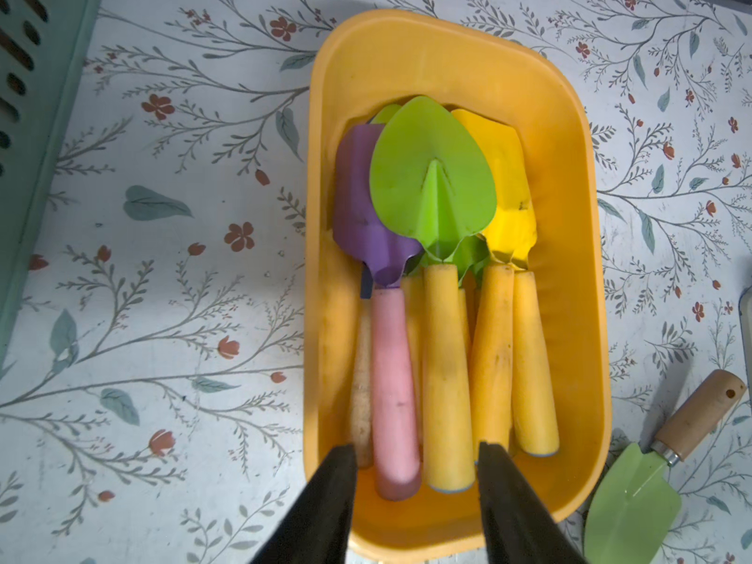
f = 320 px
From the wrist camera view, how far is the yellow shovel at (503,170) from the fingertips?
Roughly 162 mm.
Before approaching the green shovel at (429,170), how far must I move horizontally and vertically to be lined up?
10 mm right, then 61 mm up.
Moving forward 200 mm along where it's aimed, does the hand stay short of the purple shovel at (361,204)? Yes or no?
No.
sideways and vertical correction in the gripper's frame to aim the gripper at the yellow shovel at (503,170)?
57 mm right, then 57 mm up.
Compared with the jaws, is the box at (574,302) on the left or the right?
Right.
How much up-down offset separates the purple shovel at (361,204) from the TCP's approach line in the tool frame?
45 mm up.
